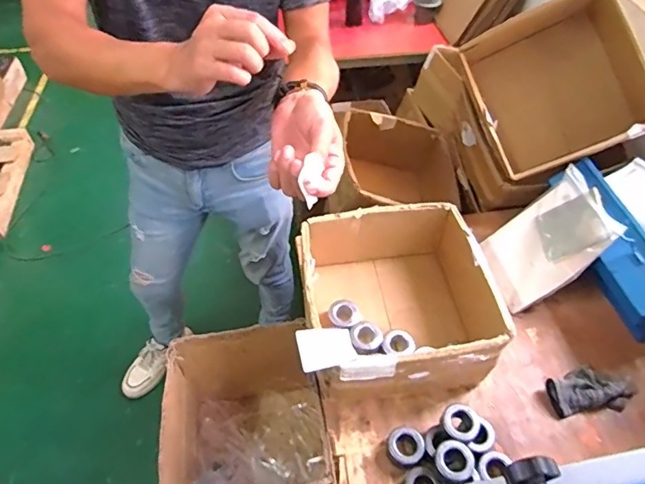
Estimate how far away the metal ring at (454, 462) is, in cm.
78.1
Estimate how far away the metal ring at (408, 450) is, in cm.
84.0
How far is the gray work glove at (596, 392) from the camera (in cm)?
90.4
